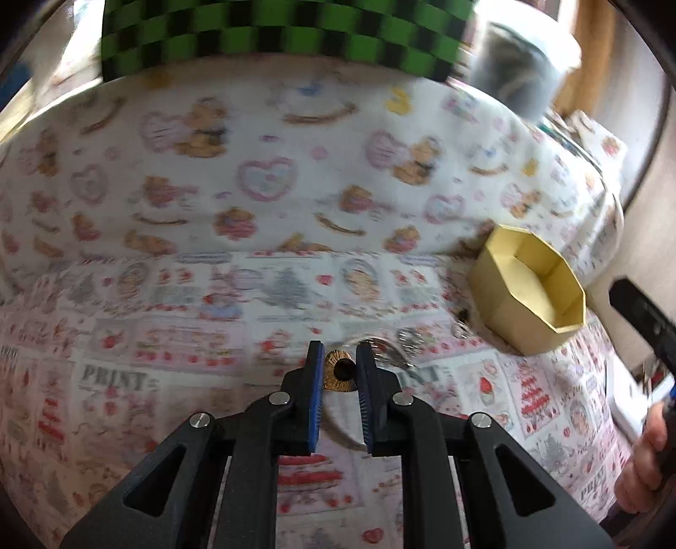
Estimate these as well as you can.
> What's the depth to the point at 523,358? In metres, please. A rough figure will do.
0.16 m
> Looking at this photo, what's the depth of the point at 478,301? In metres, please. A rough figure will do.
0.20 m
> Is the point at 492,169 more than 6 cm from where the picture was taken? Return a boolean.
true
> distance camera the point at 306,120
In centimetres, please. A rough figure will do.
12 cm
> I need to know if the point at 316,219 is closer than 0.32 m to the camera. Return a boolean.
true
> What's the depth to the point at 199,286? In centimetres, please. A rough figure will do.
16 cm
